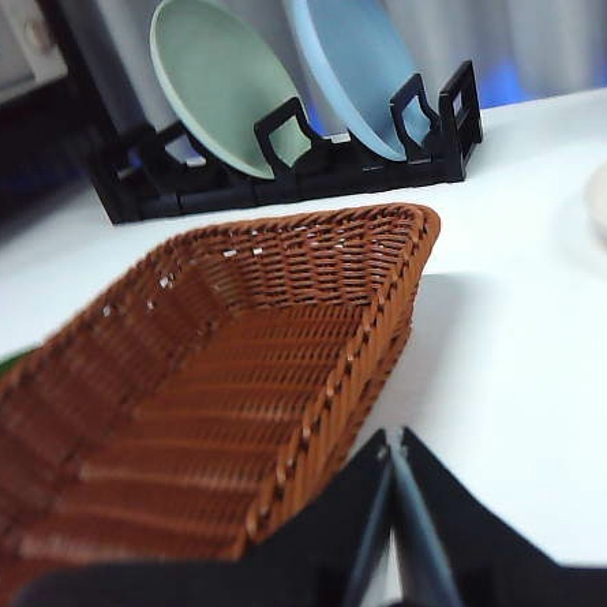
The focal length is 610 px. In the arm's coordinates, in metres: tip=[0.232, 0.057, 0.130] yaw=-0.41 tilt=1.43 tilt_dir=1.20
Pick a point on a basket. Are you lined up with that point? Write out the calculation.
Basket: at (221, 370)
Spot straight below the gripper: below the image
Error right in the image ≈ -0.136 m
Error up in the image ≈ 0.230 m
Image right, in the arm's axes = (cos(yaw), sin(yaw)) = (cos(-0.41), sin(-0.41)) = (0.917, -0.399)
Image up, in the arm's axes = (-sin(yaw), cos(yaw)) = (0.399, 0.917)
Move = error right × image right + error up × image up = -0.136 × (0.917, -0.399) + 0.230 × (0.399, 0.917) = (-0.033, 0.265) m
Target = tip + move = (0.232, 0.057) + (-0.033, 0.265) = (0.199, 0.322) m
Length of the move = √((-0.033)² + 0.265²) = 0.267 m
Lined up (within 0.02 m)? 0.267 ≥ 0.02, so no
